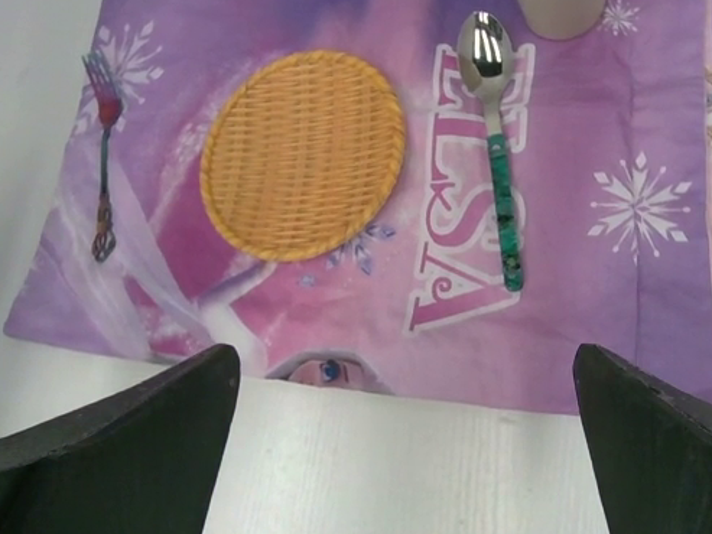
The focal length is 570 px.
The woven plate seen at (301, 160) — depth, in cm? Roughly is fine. approximately 46 centimetres
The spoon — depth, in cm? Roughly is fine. approximately 42 centimetres
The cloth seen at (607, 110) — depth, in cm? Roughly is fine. approximately 39 centimetres
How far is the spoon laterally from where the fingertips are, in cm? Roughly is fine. 5 centimetres to the right
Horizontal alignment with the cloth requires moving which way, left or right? right
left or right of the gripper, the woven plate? left
